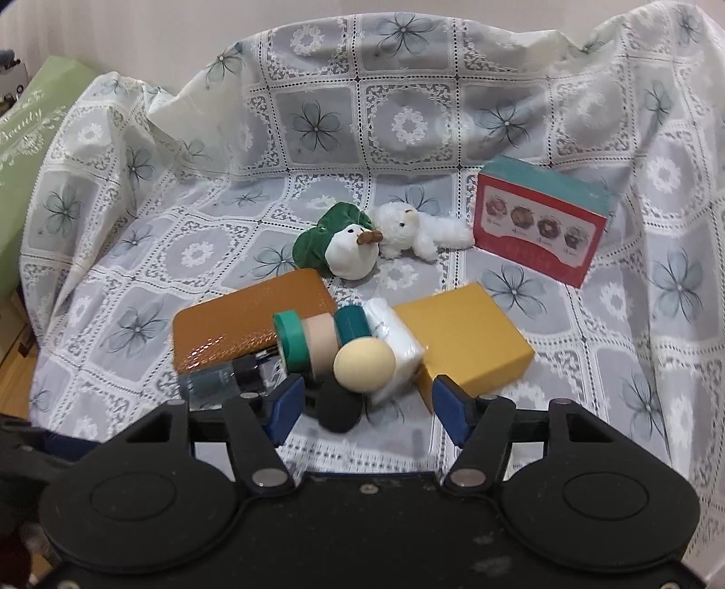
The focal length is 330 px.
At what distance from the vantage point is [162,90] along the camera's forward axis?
41.0cm

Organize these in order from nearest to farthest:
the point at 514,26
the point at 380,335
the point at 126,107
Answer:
the point at 380,335 → the point at 514,26 → the point at 126,107

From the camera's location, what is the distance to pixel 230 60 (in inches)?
13.41

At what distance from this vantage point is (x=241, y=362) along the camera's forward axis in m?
0.240

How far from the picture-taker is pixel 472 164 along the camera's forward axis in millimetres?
400

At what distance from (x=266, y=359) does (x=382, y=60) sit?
0.358m

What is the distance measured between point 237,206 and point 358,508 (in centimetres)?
47.0

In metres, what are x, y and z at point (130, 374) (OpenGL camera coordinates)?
(-0.223, -0.071, -0.250)

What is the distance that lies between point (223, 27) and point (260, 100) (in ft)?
0.549

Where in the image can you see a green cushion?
(22, 150)

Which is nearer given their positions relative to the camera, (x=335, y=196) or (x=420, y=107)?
(x=420, y=107)

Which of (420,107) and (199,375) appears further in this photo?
(420,107)

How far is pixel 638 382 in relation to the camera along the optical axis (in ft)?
0.735

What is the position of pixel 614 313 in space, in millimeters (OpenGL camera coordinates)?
(254, -16, -287)

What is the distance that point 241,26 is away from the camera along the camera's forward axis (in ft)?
1.168

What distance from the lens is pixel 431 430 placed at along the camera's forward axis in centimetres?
22.0

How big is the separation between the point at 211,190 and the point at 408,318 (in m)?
0.411

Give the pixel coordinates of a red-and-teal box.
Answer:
(538, 226)

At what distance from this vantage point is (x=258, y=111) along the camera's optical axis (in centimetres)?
40.0

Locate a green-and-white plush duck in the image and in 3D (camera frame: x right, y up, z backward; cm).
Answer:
[340,246], at (-2.8, 4.7, -30.1)

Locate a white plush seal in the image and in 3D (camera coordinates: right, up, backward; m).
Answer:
(418, 229), at (0.050, 0.072, -0.345)
